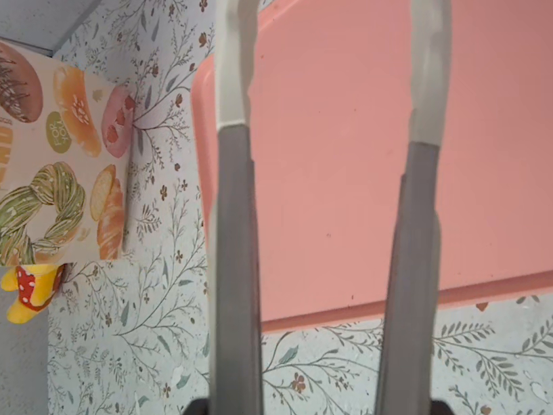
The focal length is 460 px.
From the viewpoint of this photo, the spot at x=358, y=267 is 345 mm away.
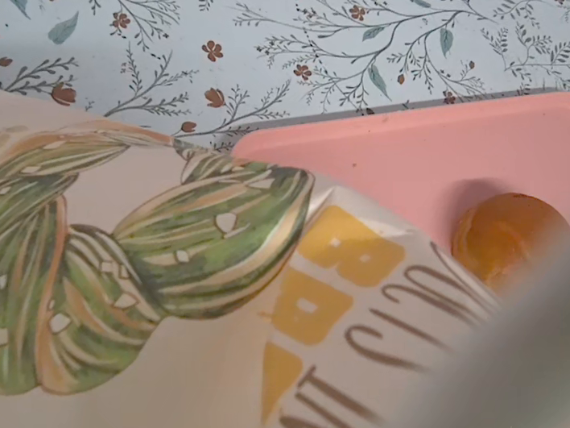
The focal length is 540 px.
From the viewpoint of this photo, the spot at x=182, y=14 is 419 mm away.
